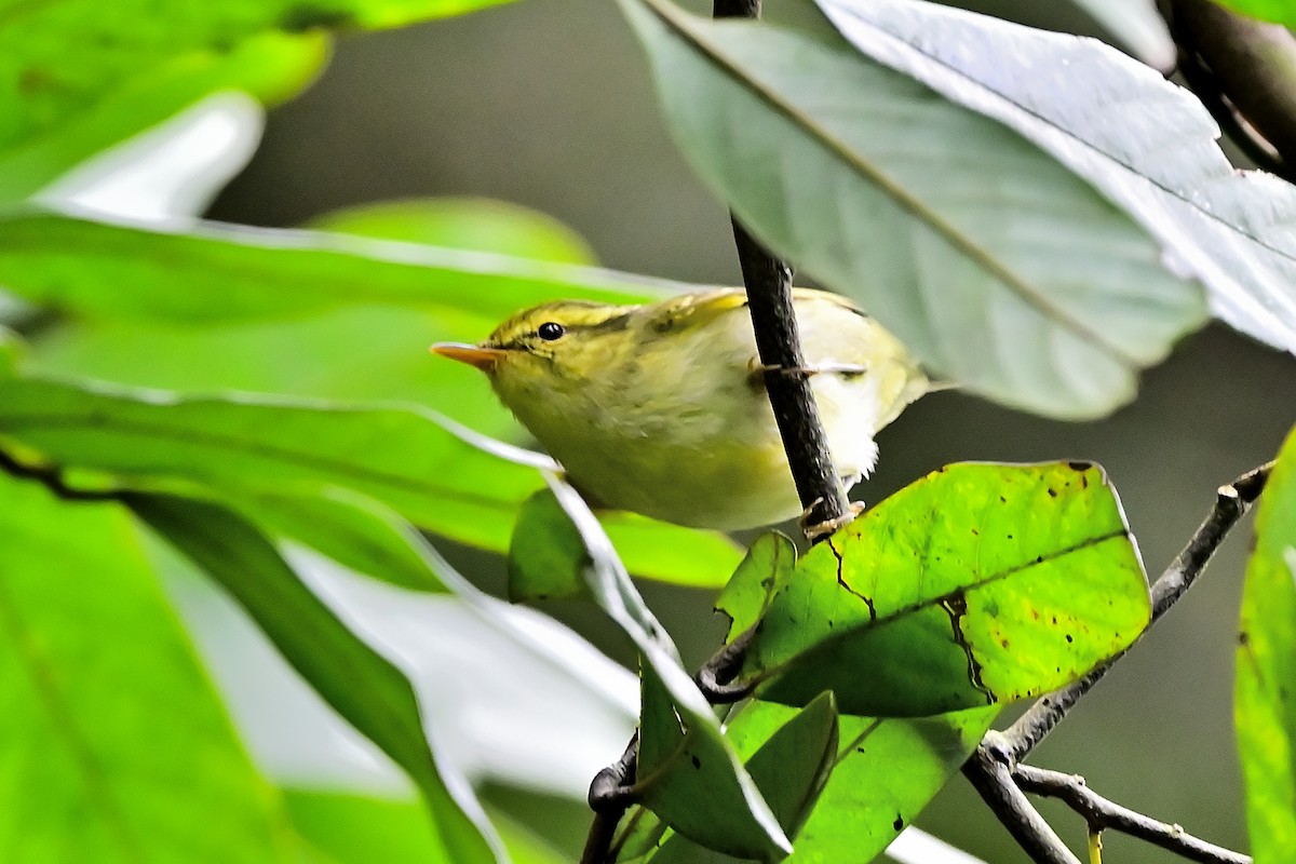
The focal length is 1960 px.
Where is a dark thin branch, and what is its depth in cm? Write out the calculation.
Position in the image: (788, 385)
Edge pixels: (737, 219), (827, 522)
Span in the image = sqrt((827 - 737)**2 + (522 - 219)**2) = 316 px
True span ~ 5.1 cm
Distance = focal length * true span / span in the image = 1960 * 5.1 / 316 = 31.6 cm
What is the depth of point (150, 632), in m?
0.434
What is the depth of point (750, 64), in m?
0.293
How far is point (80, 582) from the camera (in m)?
0.435
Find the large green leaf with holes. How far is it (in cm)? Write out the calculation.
Position in the image: (958, 595)
Edge pixels: (744, 661), (1133, 544)
Span in the image = sqrt((1133 - 744)**2 + (661 - 544)**2) = 406 px
True span ~ 6.3 cm
Distance = focal length * true span / span in the image = 1960 * 6.3 / 406 = 30.4 cm
